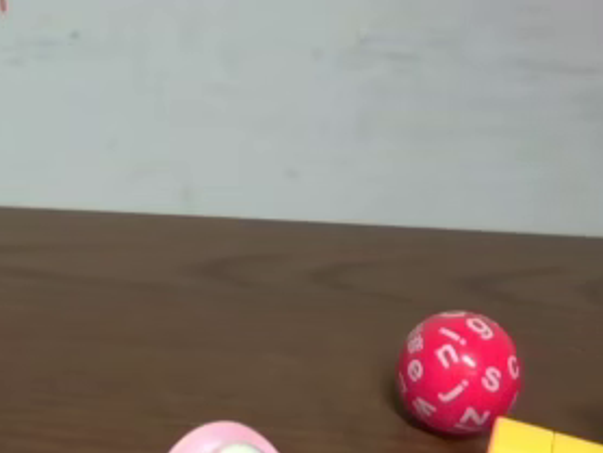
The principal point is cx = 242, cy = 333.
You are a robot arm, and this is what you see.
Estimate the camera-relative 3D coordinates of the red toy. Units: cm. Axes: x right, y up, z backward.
(10.5, -1.6, -34.5)
